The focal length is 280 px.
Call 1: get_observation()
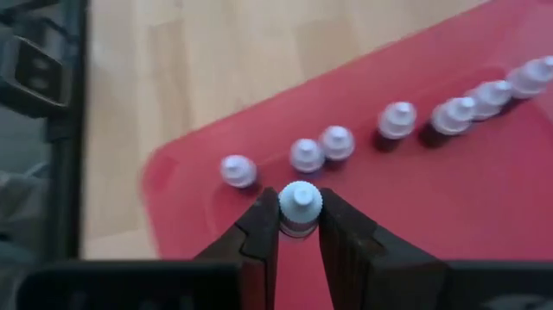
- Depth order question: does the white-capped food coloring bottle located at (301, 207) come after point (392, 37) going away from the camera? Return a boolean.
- False
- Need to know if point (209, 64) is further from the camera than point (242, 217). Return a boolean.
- True
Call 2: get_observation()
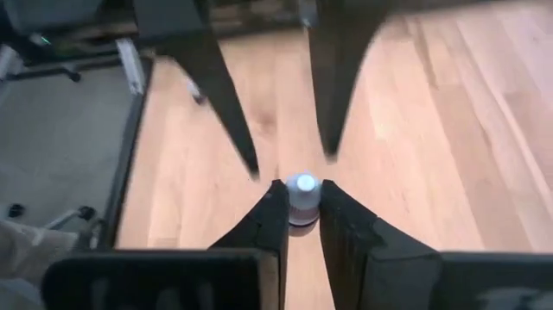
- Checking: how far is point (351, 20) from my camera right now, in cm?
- 11.1 centimeters
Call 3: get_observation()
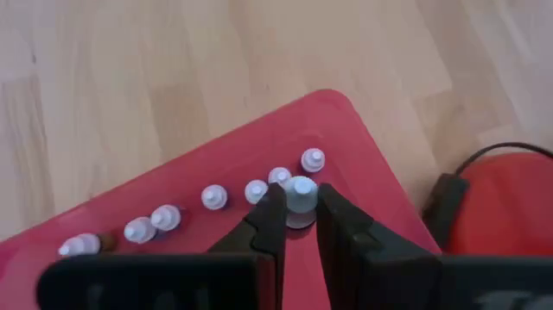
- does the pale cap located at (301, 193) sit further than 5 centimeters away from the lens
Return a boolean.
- True
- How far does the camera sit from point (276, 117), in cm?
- 19.9 centimeters
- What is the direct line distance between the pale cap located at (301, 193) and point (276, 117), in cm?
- 10.6 centimeters
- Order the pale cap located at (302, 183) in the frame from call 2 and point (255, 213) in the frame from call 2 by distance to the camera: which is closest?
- Point (255, 213) in the frame from call 2
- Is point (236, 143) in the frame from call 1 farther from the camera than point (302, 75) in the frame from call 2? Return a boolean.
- False
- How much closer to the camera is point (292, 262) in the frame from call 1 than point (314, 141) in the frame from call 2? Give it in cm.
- 23.7 centimeters
